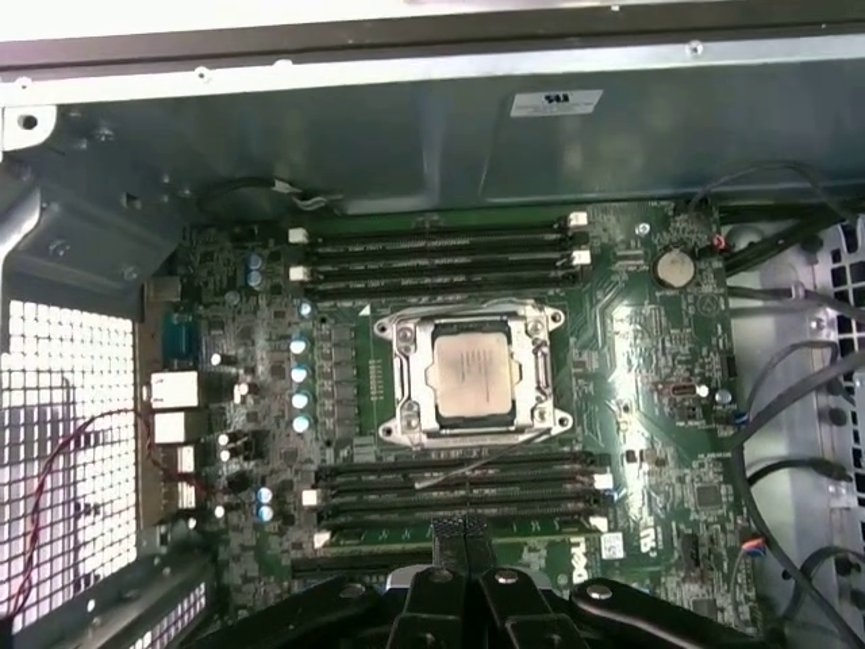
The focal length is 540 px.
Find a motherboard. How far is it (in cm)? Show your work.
Pixel: (521, 368)
Edge pixels: (209, 428), (736, 411)
Apparent size = √((736 - 209)² + (428 - 411)²) = 527 px
Real size ≈ 28.2 cm
Depth = focal length · real size / apparent size = 540 · 28.2 / 527 = 28.9 cm
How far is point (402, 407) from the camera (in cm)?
28.4
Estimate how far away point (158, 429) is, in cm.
26.0
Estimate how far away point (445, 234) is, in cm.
29.4
